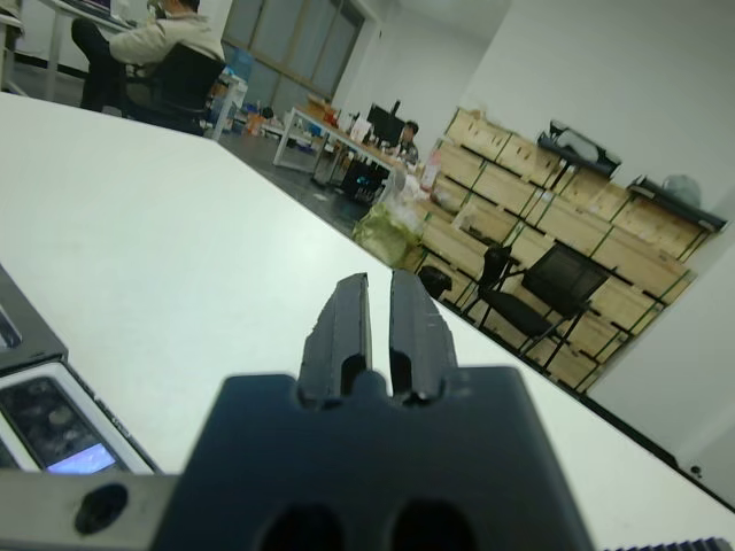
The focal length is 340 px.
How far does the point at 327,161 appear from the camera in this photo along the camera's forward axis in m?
4.763

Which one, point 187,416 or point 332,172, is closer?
point 187,416

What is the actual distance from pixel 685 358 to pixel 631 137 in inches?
63.11

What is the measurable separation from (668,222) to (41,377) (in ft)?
9.994

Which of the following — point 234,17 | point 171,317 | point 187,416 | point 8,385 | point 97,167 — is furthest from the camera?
point 234,17

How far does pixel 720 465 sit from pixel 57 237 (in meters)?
3.104

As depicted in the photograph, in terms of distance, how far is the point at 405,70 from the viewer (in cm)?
425.9

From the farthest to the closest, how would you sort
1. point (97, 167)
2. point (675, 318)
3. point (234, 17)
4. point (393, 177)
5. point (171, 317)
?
point (234, 17) → point (393, 177) → point (675, 318) → point (97, 167) → point (171, 317)

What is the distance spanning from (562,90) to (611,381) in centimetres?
223.3

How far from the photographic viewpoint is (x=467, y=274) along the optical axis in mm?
2616

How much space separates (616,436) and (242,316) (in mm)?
560

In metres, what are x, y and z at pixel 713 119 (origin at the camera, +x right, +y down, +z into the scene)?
(2.264, -1.185, 2.220)

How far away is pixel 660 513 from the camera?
0.393 m

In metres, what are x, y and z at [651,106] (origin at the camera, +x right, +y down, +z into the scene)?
(1.947, -1.349, 2.390)

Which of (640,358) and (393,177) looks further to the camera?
(393,177)

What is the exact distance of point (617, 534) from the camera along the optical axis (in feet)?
1.083

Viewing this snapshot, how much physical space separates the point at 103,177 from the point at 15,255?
22.6cm

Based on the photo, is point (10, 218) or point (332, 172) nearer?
point (10, 218)

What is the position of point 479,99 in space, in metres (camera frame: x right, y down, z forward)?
(0.876, -1.716, 2.986)

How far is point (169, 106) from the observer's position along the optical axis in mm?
1858

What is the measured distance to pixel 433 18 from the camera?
4.021 metres

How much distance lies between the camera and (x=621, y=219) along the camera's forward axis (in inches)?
95.22

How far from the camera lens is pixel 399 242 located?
2.451 m
